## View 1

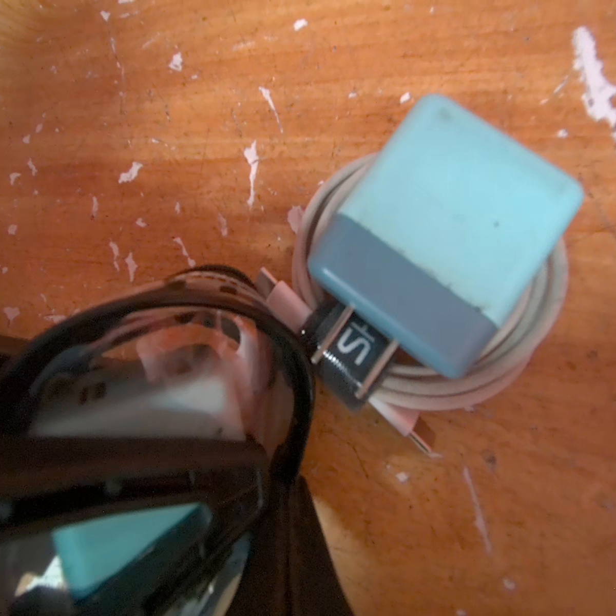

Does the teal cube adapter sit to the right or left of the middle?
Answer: Right
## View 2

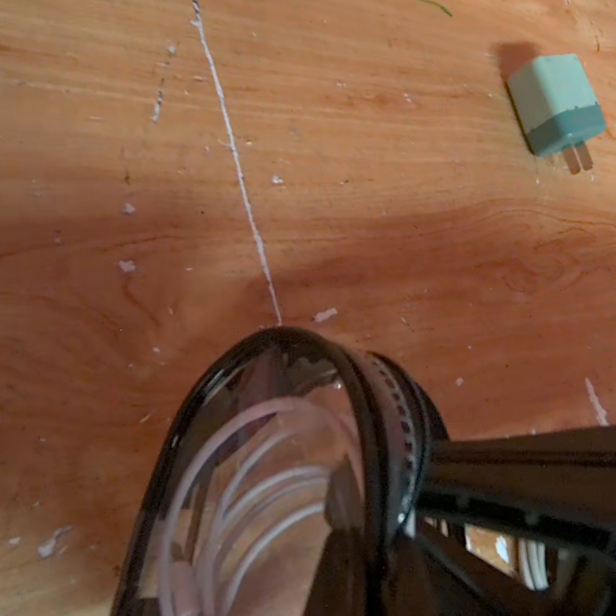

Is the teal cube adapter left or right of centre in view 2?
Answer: Right
